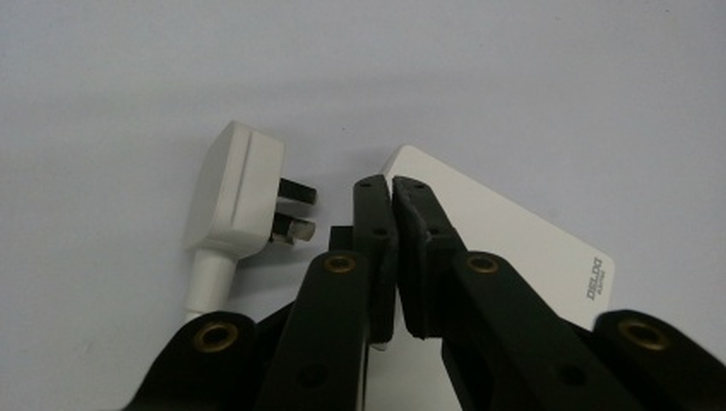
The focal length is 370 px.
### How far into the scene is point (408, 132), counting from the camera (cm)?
About 15.5 cm.

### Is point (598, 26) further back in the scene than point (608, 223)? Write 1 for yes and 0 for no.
1

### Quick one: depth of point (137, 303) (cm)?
About 11.4 cm.

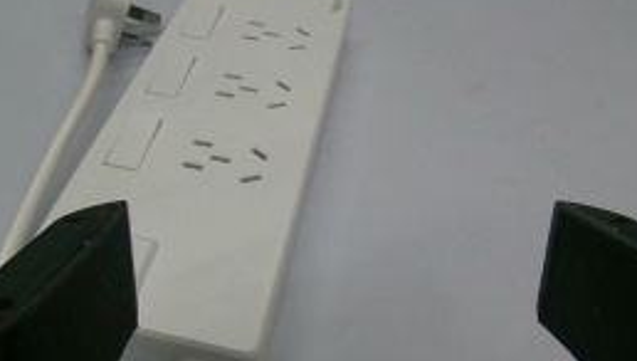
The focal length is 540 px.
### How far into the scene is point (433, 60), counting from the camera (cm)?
About 30.9 cm.

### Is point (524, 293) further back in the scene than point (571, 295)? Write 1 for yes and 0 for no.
1

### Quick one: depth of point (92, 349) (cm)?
About 8.2 cm.

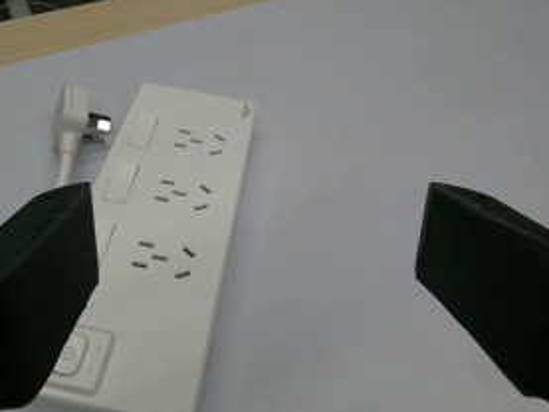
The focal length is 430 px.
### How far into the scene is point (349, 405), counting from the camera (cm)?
About 22.1 cm.

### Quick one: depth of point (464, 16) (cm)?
About 46.9 cm.

